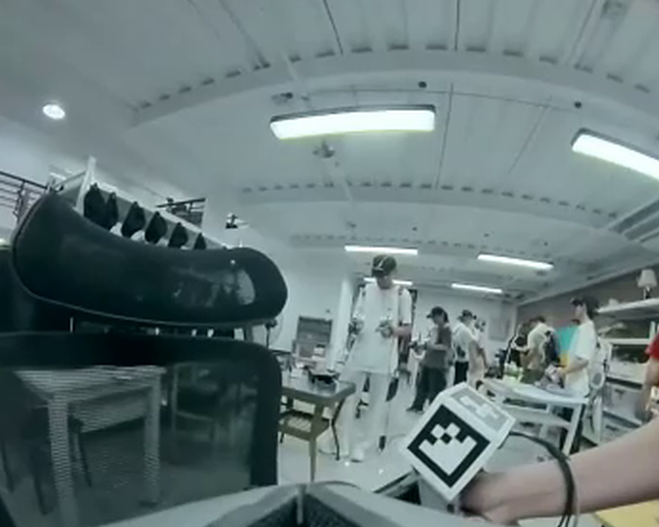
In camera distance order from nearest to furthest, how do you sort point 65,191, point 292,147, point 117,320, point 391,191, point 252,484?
point 117,320
point 252,484
point 65,191
point 292,147
point 391,191

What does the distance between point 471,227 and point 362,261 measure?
68.53 inches

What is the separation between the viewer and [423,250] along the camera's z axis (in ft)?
16.48

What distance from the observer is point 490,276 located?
4914mm

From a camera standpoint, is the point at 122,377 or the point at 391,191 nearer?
the point at 122,377

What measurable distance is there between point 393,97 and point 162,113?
6.165 ft

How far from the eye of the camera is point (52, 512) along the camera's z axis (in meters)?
0.14

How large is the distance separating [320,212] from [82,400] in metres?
4.25

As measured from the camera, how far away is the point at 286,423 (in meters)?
1.90

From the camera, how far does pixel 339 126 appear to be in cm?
212.4

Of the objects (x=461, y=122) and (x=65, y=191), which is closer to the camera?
(x=65, y=191)

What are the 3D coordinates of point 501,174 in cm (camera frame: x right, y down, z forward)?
(180.5, -101.7, 296.7)

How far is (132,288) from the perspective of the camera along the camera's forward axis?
27.3cm

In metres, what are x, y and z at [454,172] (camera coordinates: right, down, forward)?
(1.341, -1.029, 3.149)

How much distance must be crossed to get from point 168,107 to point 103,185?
1.02m

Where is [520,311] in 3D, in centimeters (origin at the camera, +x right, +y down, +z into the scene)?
(352.1, 68.7, 485.8)

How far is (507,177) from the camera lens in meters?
3.02

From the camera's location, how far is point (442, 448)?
19.8 centimetres

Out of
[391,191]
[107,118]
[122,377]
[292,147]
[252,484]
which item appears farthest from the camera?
[391,191]

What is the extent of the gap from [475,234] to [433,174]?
179.6 centimetres

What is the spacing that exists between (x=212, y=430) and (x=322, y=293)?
14.667 ft

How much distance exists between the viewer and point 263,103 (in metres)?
2.43

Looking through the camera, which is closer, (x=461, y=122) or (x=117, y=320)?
(x=117, y=320)
